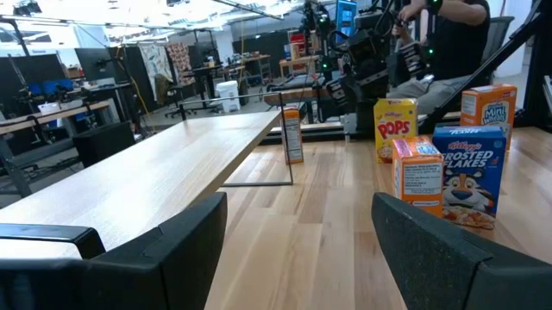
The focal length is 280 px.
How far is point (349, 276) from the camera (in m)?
0.312
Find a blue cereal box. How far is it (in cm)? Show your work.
Position in the image: (470, 145)
Endpoints: (469, 127), (469, 226)
Size in pixels = 226 - 127 = 99 px
True size ~ 12.5 cm
Distance from the camera = focal length * true size / size in pixels = 280 * 12.5 / 99 = 35.4 cm
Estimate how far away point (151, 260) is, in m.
0.059
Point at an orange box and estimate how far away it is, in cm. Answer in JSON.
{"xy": [417, 155], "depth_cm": 29.4}
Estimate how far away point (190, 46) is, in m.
4.446
